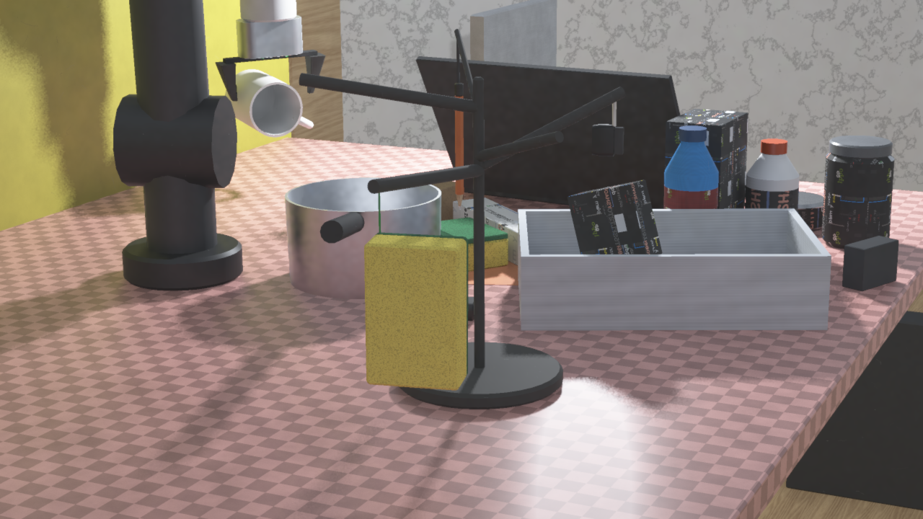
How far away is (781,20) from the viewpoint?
15.882ft

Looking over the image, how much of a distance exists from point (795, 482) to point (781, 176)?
1860 millimetres

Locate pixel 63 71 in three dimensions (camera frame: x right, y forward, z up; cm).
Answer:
(-51.2, 206.9, 24.2)

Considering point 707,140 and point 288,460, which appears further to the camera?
point 707,140

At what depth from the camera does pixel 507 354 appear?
146.9 centimetres

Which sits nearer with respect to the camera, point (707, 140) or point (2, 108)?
point (707, 140)

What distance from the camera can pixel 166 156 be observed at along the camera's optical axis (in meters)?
1.70

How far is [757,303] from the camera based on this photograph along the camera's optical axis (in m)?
1.57

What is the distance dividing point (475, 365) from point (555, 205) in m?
0.70

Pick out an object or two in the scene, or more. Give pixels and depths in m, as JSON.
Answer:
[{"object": "sponge", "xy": [416, 311], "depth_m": 1.234}, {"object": "pencil", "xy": [458, 143], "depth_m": 1.542}]

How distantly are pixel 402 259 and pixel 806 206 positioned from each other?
2.813 feet

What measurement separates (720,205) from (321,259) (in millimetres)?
455

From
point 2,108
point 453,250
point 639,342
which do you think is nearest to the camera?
point 453,250

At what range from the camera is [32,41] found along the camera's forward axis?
2.01m

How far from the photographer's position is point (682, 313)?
157.6 centimetres

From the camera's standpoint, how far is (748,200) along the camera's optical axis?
185.0 cm

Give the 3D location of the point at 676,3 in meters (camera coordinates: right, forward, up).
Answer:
(0.628, 4.710, 0.748)

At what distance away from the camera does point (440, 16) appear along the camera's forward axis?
4.48 metres
